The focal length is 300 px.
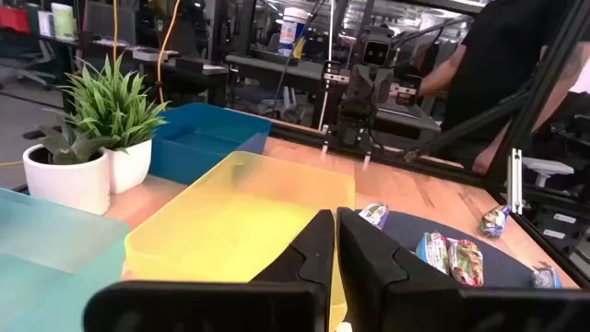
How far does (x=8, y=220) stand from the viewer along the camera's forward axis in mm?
273

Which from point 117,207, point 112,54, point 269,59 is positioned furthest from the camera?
point 112,54

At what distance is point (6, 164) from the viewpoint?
187.5 cm

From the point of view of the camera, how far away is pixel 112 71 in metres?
0.39

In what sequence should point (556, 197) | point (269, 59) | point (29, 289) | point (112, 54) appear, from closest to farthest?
point (29, 289) → point (556, 197) → point (269, 59) → point (112, 54)

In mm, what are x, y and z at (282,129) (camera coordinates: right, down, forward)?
(-41, -107, 811)

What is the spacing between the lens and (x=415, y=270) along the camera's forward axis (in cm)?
6.1

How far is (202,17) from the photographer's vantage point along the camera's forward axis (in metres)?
2.98

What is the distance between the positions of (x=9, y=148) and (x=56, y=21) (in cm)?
98.2

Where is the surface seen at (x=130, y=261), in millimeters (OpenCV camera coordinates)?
(-131, 72, 231)

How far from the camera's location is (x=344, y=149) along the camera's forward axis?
753mm

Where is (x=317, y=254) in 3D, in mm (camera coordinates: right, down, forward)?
(5, 20, 68)

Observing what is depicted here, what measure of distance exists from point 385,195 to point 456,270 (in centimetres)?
24.7

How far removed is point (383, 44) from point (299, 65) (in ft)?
2.15

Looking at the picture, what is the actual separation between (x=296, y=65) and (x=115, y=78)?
85.0 centimetres

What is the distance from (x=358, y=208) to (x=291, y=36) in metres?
1.08

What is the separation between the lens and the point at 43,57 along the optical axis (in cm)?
350.6

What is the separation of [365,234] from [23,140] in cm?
312.5

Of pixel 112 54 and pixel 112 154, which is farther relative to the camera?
pixel 112 54

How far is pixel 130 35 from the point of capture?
128.07 inches

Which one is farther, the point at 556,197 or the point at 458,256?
the point at 556,197

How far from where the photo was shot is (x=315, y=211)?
46.4 centimetres

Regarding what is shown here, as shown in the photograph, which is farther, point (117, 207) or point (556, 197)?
point (556, 197)
